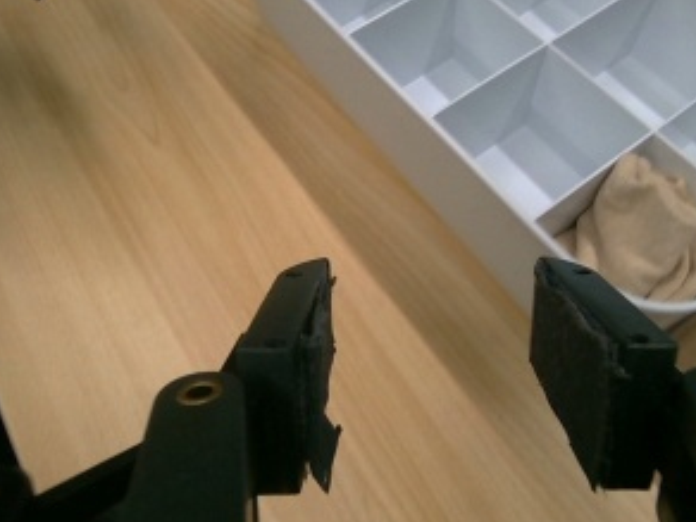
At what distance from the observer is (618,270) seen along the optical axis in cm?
20.2

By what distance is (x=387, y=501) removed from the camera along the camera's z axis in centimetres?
21.1

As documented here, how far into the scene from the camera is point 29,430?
0.24 m

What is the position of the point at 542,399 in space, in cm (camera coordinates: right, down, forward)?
(8.4, 6.0, 21.7)

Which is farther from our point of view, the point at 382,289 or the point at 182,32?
the point at 182,32

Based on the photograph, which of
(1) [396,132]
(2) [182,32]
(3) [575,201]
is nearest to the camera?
(3) [575,201]

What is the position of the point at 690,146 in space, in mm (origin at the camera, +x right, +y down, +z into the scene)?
(177, -59, 253)

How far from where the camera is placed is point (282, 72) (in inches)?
12.25

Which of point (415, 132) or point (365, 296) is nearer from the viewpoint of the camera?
point (415, 132)

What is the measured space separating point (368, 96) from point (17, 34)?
0.27m

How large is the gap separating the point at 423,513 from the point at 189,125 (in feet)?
0.78

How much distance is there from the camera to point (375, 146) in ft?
0.92

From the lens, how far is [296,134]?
0.956ft

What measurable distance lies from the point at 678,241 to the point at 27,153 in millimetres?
338

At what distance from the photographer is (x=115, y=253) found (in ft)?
0.91

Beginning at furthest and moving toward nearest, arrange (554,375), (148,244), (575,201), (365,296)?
(148,244), (365,296), (575,201), (554,375)

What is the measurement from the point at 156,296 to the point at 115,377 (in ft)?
0.14

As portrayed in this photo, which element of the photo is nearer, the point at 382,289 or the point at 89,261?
the point at 382,289

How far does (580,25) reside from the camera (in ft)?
0.75

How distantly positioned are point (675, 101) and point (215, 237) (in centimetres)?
25.6

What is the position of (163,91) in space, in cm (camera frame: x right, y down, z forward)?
(-10.9, -10.1, 31.8)

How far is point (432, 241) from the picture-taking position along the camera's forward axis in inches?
9.99

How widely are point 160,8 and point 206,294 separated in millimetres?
208
